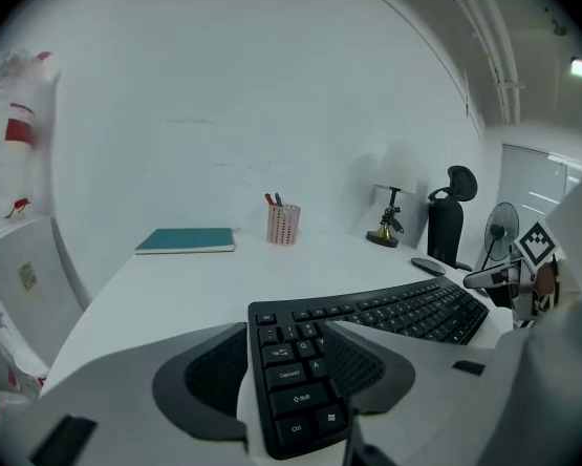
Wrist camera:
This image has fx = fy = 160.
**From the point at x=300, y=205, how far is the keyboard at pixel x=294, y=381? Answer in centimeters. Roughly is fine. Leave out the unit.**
48

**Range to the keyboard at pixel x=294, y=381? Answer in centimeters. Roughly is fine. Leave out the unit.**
9

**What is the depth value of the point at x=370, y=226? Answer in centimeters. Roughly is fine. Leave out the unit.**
67

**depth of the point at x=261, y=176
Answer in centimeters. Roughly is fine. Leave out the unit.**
45

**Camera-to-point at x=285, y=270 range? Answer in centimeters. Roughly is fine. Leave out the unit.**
29

